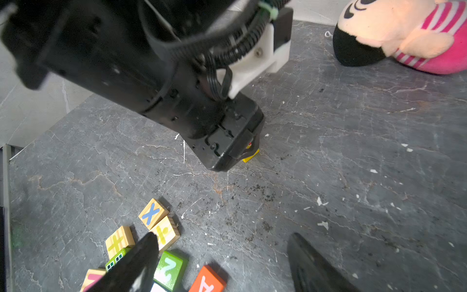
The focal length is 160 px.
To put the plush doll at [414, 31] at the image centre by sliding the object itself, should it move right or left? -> left
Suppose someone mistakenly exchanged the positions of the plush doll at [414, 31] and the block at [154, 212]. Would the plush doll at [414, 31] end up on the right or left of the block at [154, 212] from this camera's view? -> left
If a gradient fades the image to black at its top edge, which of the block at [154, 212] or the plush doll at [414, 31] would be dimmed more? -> the plush doll
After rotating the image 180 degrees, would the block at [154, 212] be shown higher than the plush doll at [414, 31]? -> yes
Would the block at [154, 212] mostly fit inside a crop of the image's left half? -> yes
